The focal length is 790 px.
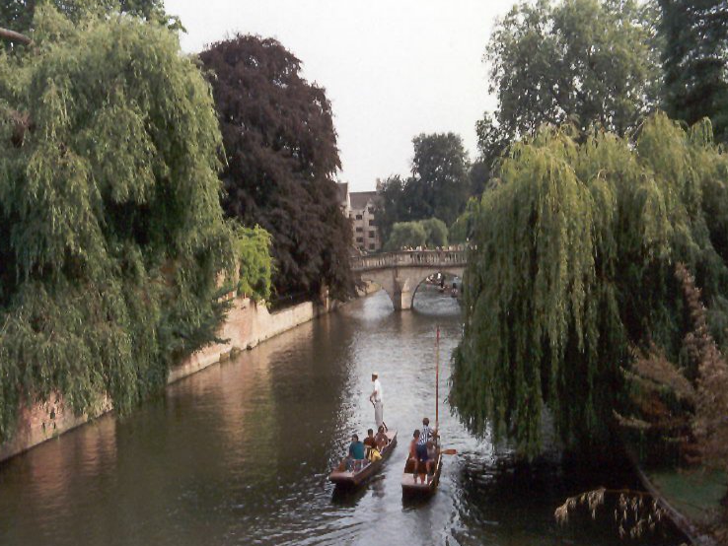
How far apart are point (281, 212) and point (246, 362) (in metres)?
8.59

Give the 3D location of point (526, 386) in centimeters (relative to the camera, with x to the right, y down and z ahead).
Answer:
(260, 182, 1260)

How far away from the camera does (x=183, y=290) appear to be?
16053 mm

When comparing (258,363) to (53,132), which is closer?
(53,132)

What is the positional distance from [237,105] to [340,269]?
960cm

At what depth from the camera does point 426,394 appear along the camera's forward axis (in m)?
21.4

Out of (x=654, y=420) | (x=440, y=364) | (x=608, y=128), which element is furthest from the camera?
(x=608, y=128)

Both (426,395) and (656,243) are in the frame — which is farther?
(426,395)

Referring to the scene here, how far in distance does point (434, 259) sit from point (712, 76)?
2436cm

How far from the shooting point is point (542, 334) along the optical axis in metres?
12.4

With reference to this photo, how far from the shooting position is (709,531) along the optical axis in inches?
324

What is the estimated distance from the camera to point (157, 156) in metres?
14.3

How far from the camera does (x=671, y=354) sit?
12496 millimetres

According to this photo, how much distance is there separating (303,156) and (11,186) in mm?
25587

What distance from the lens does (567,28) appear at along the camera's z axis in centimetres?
3387

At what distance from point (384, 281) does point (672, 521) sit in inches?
1377

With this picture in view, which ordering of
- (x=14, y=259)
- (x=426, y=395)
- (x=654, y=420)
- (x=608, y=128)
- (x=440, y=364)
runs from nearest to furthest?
1. (x=654, y=420)
2. (x=14, y=259)
3. (x=426, y=395)
4. (x=440, y=364)
5. (x=608, y=128)

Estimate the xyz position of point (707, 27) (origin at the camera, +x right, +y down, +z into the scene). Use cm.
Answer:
(952, -682, 2164)

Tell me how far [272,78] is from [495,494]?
27.8 meters

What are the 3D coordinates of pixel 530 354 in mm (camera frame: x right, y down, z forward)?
(2679, 1311, 12672)

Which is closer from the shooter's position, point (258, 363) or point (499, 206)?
point (499, 206)

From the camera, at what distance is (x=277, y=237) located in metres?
34.4

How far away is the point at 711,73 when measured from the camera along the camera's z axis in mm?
21900
